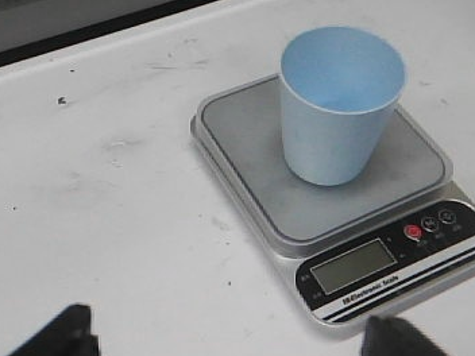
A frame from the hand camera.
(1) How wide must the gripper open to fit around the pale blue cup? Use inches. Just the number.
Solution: 2.6
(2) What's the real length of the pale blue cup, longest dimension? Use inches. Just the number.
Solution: 3.8
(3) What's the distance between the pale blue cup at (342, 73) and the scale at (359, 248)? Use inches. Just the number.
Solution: 4.5
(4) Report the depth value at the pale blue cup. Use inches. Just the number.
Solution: 17.0
